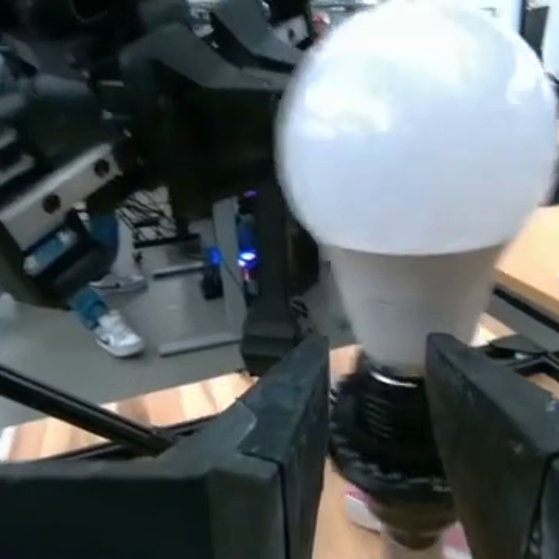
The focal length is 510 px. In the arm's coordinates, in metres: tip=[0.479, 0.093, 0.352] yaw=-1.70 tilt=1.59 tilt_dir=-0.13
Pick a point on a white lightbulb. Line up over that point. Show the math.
White lightbulb: at (418, 131)
Where the gripper would land: (377, 359)
Error right in the image ≈ 0.010 m
Error up in the image ≈ -0.002 m
Image right, in the arm's axes = (cos(yaw), sin(yaw)) = (cos(-1.70), sin(-1.70)) = (-0.129, -0.992)
Image up, in the arm's axes = (-sin(yaw), cos(yaw)) = (0.992, -0.129)
Move = error right × image right + error up × image up = 0.010 × (-0.129, -0.992) + (-0.002) × (0.992, -0.129) = (-0.003, -0.010) m
Target = tip + move = (0.479, 0.093) + (-0.003, -0.010) = (0.476, 0.083) m
Length of the move = √((-0.003)² + (-0.010)²) = 0.010 m
Lined up to begin with (within 0.02 m)? 0.010 < 0.02, so yes
